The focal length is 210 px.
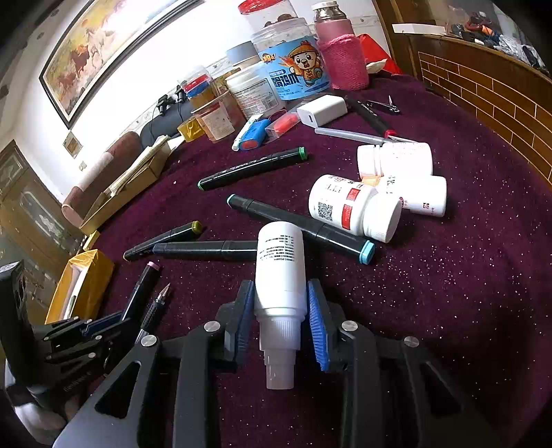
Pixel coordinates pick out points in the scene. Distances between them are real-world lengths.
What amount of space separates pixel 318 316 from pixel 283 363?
31 millimetres

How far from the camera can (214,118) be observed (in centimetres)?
33.2

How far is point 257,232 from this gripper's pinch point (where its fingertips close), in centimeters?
6.6

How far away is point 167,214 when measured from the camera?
27.9 cm

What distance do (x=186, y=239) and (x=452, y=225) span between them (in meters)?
0.241

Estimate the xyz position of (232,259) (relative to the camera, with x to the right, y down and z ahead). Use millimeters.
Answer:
(-36, 21, 165)

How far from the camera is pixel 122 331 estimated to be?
0.148m

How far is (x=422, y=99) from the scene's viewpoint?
0.588ft

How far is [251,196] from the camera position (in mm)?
216

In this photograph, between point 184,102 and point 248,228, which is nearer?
point 248,228

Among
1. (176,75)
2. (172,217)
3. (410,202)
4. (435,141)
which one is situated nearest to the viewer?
(410,202)

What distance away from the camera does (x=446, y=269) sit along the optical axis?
9.7cm

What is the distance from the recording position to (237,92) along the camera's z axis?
322mm

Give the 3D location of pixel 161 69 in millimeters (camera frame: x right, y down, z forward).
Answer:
(-921, -1311, 1117)

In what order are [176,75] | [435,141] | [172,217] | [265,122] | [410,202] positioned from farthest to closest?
[176,75] > [265,122] > [172,217] > [435,141] > [410,202]

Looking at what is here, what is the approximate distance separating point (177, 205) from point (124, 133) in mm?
2039

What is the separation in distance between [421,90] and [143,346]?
0.353m

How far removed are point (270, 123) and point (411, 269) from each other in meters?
0.293

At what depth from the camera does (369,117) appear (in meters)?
0.209

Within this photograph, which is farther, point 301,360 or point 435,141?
point 435,141

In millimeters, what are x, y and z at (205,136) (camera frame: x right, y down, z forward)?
(-174, -235, 458)

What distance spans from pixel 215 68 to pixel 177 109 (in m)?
0.429

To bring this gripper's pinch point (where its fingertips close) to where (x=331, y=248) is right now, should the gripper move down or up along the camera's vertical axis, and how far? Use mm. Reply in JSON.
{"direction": "up", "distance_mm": 26}

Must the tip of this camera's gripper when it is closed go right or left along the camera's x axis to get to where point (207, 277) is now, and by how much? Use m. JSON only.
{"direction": "left", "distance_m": 0.061}

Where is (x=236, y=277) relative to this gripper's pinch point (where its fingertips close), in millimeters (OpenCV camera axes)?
(-32, -3, 30)

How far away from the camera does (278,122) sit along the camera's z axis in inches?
11.26
